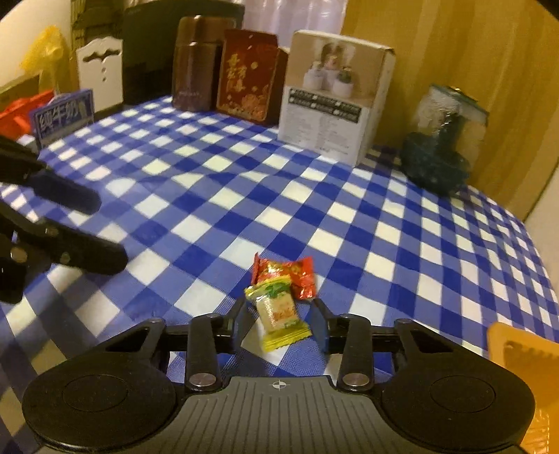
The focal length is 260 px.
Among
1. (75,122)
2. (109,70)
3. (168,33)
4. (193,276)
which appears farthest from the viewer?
(109,70)

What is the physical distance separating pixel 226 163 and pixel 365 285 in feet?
0.72

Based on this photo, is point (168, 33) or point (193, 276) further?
point (168, 33)

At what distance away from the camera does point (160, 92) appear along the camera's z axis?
0.66m

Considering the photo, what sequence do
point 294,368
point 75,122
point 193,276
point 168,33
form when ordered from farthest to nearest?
point 75,122
point 168,33
point 193,276
point 294,368

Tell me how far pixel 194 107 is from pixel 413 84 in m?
0.41

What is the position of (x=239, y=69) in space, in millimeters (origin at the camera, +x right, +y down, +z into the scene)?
(-67, -294, 374)

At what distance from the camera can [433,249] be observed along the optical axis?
254 mm

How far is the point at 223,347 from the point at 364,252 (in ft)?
0.58

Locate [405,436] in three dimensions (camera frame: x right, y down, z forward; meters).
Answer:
(0.025, 0.039, 0.037)

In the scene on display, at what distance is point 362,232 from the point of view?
25.5cm

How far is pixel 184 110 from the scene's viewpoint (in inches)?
17.26

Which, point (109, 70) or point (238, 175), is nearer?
point (238, 175)

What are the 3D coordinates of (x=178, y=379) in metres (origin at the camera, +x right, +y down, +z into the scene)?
(-0.056, 0.078, 0.126)

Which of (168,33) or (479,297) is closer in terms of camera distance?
(479,297)

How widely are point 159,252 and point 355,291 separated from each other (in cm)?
16.1

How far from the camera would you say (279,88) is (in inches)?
15.34

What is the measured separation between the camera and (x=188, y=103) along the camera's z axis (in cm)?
42.9

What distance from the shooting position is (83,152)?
0.29 metres

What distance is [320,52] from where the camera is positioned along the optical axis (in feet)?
0.92

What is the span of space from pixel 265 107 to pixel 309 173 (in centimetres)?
17.1

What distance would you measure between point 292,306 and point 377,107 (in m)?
0.32

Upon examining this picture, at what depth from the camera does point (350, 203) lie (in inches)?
11.39
